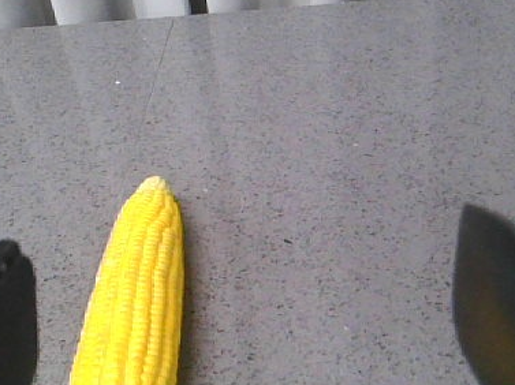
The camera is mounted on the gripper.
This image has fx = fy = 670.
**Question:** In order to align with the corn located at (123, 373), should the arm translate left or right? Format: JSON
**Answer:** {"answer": "left"}

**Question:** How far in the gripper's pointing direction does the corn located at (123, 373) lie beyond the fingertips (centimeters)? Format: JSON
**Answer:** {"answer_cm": 15.3}

